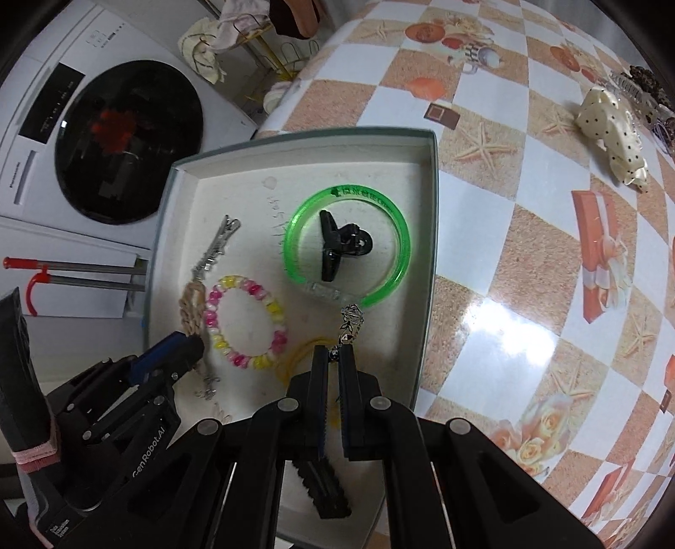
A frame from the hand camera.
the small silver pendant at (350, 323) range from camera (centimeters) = 14
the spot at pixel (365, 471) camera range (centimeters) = 15
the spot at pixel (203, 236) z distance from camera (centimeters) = 20
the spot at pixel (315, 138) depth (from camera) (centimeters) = 14
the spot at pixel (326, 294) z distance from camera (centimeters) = 16
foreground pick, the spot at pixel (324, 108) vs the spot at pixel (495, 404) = spot at pixel (495, 404)
